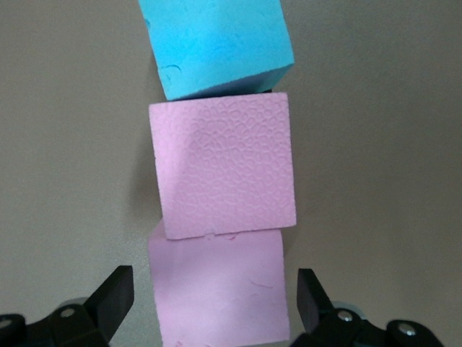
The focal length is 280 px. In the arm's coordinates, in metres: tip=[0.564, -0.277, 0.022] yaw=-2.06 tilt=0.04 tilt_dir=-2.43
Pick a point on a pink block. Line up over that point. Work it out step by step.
Pink block: at (216, 292)
Going straight down, the gripper lands at: (215, 282)
Error right in the picture ~ 0.001 m
Error up in the picture ~ 0.011 m (as if seen from straight overhead; perspective puts the point's pixel below the landing spot)
Picture right, in the arm's axes = (cos(yaw), sin(yaw)) = (cos(-2.06), sin(-2.06)) = (-0.470, -0.883)
Picture up, in the arm's axes = (-sin(yaw), cos(yaw)) = (0.883, -0.470)
Move = error right * picture right + error up * picture up = 0.001 * (-0.470, -0.883) + 0.011 * (0.883, -0.470) = (0.009, -0.006) m
New position = tip + move = (0.564, -0.277) + (0.009, -0.006) = (0.573, -0.283) m
Distance to move = sqrt(0.009**2 + (-0.006)**2) = 0.011 m
Already lined up (within 0.02 m)? 0.011 < 0.02, so yes
